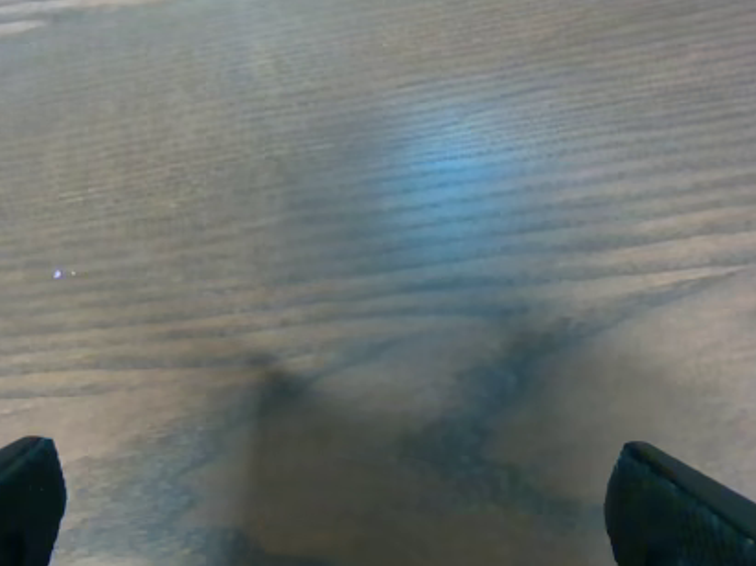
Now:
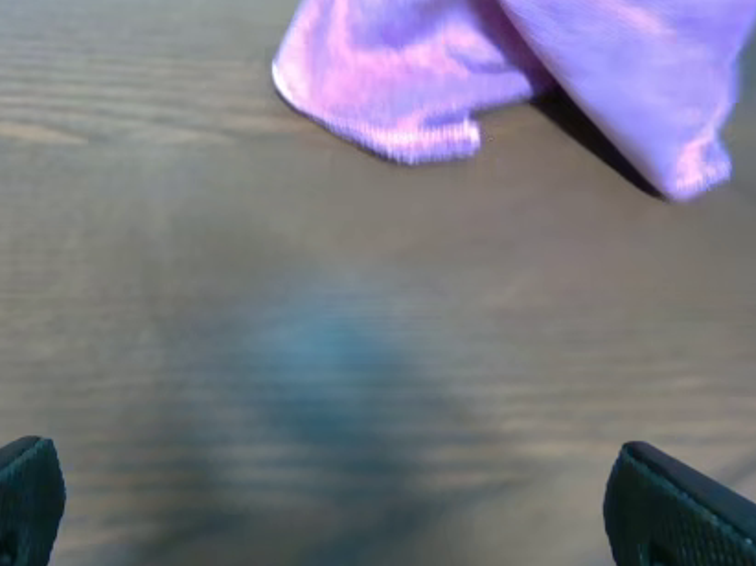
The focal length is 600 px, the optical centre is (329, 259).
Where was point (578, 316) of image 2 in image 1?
out of view
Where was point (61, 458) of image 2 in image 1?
[202, 304]
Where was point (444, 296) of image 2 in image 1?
[597, 84]
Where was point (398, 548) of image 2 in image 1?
[572, 360]
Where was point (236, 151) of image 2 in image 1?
out of view
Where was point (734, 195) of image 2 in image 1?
out of view
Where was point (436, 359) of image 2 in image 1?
[596, 155]
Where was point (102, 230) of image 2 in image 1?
[203, 80]
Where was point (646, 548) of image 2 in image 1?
on the gripper
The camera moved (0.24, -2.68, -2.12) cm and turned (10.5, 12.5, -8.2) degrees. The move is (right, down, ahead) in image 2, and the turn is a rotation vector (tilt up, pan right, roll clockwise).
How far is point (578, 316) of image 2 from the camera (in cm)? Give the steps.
In image 1: out of view, so can't triangulate
Depth by eye ≈ 26.3 cm
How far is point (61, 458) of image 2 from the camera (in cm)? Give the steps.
In image 1: (202, 304)
Lens distortion: small
Corrected for the turn = (202, 304) rotated by (-10.5, -12.5, 8.2) degrees = (36, 394)
Parallax in y = 394 - 458 = -64 px
Pixels from centre = 394 - 259 = 135 px
Depth = (focal length × move down - pixels from centre × move ahead) / parallax = (600 × (-2.68) - 135 × (-2.12)) / (-64) = (-1608 - (-286.2)) / (-64) = -1321.8 / (-64) = 20.7 cm
